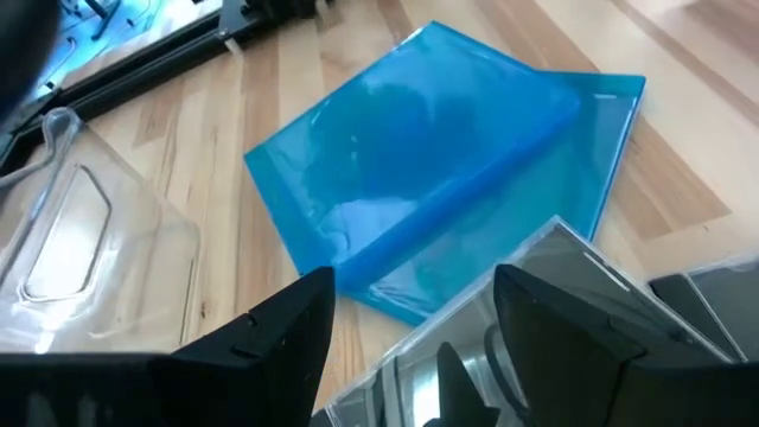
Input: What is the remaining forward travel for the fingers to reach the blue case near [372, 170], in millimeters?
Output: 135 mm.
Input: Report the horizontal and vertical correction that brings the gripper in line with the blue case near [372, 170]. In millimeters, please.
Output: 16 mm to the left / 2 mm up.
